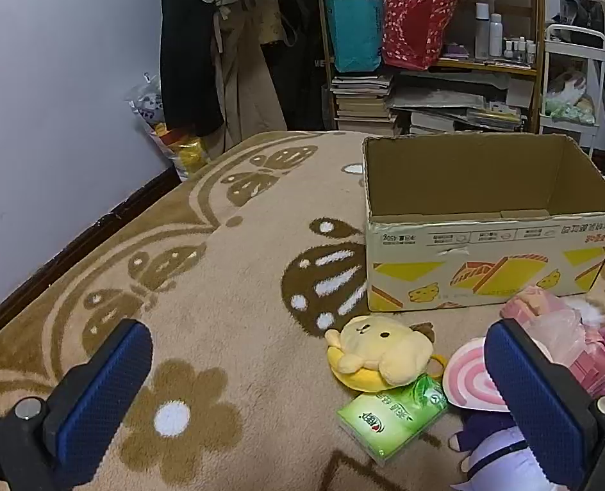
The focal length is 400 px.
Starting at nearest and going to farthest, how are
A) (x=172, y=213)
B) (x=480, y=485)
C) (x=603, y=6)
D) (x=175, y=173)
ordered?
1. (x=480, y=485)
2. (x=172, y=213)
3. (x=603, y=6)
4. (x=175, y=173)

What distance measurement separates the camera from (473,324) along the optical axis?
13.40 inches

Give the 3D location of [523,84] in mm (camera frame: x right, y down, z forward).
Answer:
(683, -486, 1012)

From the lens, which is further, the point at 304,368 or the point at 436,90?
the point at 436,90

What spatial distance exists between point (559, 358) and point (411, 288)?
0.145m

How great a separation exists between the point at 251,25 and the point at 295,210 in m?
0.885

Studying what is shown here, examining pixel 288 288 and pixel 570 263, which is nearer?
pixel 570 263

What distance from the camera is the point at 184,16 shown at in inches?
39.66

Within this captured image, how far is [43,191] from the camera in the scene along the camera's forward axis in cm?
102.8

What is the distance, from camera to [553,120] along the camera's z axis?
3.108 feet

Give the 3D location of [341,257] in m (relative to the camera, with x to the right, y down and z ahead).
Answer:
(0.042, 0.013, 0.427)

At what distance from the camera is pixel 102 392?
80 millimetres

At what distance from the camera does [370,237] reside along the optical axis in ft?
0.995

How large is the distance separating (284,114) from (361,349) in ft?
3.802

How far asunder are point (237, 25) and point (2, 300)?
1.130 m

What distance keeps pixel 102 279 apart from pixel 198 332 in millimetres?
178

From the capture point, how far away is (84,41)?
983 mm

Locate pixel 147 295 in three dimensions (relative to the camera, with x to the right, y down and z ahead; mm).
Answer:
(-180, 60, 434)

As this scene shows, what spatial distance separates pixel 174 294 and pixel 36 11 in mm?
1042

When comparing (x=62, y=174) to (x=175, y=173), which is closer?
(x=62, y=174)

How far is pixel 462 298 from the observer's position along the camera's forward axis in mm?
346

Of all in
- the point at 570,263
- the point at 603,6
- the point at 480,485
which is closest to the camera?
the point at 480,485

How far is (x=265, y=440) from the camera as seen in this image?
0.285m
